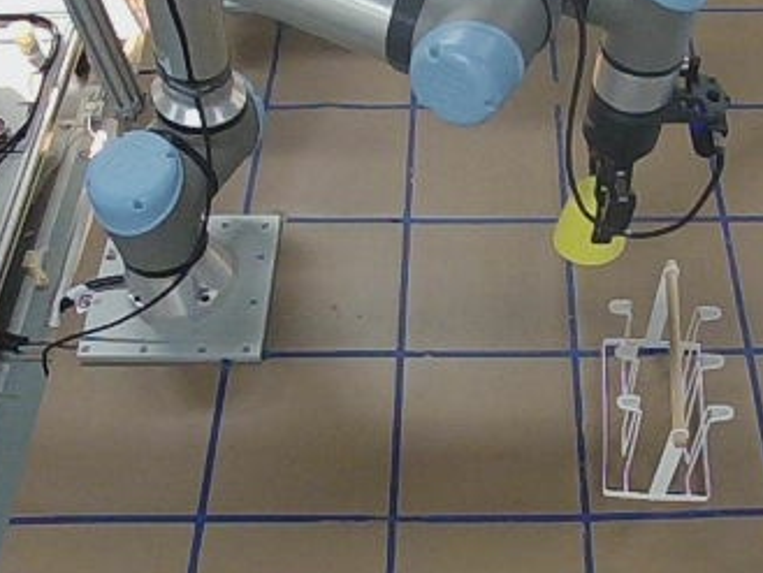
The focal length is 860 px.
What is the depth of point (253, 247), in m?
1.26
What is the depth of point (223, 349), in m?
1.17
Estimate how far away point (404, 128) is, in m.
1.40
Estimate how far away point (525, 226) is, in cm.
129.5
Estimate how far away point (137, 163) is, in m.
1.03
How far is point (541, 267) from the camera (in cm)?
125.2
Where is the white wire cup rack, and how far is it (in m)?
(652, 383), 1.146 m
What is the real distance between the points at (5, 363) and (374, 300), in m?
1.38
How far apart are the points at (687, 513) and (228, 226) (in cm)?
77.7
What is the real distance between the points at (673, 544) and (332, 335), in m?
0.54
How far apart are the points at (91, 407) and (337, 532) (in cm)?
38.6
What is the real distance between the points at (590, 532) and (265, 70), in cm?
97.1
